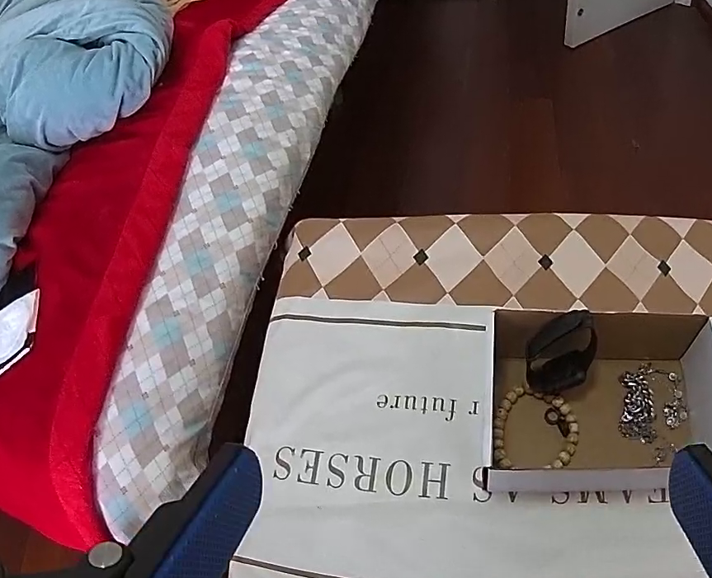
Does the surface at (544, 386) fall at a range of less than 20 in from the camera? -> Yep
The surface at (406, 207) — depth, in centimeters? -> The surface at (406, 207) sits about 115.4 cm away.
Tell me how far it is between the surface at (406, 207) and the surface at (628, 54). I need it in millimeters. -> Around 1030 mm, point to point.
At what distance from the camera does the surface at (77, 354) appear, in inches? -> 17.5 in from the camera.
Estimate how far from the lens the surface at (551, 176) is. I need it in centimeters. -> The camera is 113.4 cm from the surface at (551, 176).
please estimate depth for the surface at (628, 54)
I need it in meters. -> Its depth is about 1.410 m.
